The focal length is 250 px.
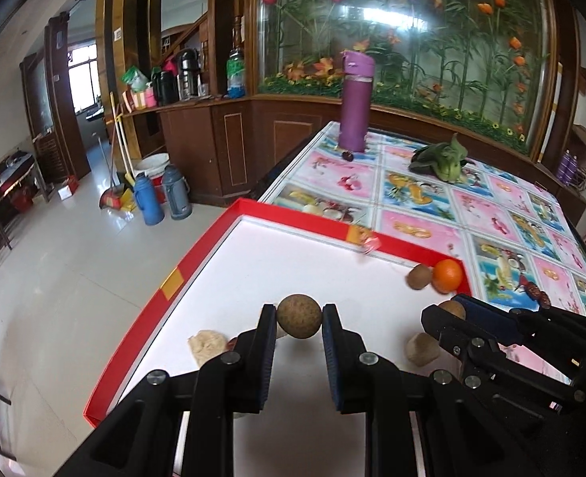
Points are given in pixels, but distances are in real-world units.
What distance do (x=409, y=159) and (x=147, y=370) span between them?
582 millimetres

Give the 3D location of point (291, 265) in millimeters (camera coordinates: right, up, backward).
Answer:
(-2, -26, -236)

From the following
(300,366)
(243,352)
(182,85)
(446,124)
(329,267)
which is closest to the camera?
(243,352)

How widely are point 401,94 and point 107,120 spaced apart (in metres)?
2.169

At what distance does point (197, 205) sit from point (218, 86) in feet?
2.751

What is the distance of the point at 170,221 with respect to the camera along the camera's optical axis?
5.061 ft

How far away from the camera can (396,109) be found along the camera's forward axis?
3.622 ft

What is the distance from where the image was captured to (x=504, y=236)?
30.1 centimetres

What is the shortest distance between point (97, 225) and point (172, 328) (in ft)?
6.586

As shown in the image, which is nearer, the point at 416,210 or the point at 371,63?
the point at 416,210

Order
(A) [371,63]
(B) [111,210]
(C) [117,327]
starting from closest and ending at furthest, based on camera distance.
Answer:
1. (A) [371,63]
2. (C) [117,327]
3. (B) [111,210]

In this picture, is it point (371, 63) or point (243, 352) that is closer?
point (243, 352)

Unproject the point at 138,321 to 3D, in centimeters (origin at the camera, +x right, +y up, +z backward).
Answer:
(-11.6, -6.0, -14.9)

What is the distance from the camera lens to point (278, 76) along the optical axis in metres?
1.208

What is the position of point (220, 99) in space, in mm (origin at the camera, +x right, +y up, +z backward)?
(-423, 814, -1224)

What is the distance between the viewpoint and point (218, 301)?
0.200 metres

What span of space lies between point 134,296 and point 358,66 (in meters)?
1.341

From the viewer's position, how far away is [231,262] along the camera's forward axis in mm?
234

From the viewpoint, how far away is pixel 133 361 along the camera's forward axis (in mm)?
141

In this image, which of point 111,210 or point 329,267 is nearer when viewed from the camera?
point 329,267

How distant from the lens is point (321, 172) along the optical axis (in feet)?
1.341

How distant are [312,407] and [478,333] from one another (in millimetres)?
114

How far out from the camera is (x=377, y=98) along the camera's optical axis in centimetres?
114.3
